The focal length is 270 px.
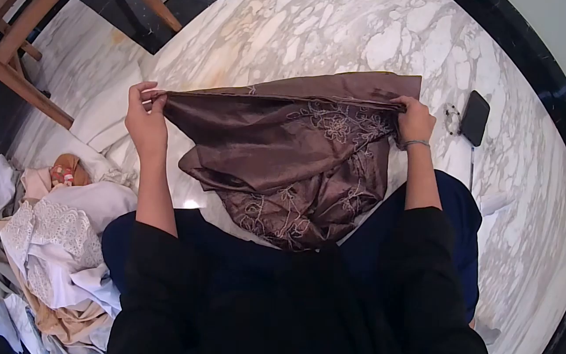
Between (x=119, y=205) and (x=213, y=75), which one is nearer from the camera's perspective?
(x=119, y=205)

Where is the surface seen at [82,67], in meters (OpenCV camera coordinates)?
(-0.600, -0.337, 0.603)

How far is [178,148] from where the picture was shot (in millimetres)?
588

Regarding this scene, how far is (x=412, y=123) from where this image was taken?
0.477m

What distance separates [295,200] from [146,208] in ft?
1.044

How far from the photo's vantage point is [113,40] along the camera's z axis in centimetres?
61.8

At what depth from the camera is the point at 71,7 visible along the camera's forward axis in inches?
24.49

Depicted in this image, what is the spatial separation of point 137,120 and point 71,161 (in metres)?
0.327

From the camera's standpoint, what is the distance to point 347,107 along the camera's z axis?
55.2 centimetres

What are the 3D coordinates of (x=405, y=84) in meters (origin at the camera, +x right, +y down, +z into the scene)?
(0.314, -0.230, 0.605)

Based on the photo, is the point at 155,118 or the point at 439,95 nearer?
the point at 155,118

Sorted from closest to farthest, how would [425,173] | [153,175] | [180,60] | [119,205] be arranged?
[153,175] < [425,173] < [119,205] < [180,60]

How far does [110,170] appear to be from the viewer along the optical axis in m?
0.550

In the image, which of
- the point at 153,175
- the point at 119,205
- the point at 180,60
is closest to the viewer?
the point at 153,175

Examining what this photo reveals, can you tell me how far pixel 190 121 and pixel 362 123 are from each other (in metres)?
0.371

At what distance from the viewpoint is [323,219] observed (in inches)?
22.21

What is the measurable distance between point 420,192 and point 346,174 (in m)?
0.176

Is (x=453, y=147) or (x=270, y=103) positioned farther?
(x=453, y=147)

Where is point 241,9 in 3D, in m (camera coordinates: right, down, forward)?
(-0.102, -0.459, 0.632)

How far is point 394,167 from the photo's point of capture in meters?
0.601

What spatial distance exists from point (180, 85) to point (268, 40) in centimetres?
25.1

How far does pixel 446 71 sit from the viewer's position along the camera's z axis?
0.642 m

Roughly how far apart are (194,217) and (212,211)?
111 millimetres
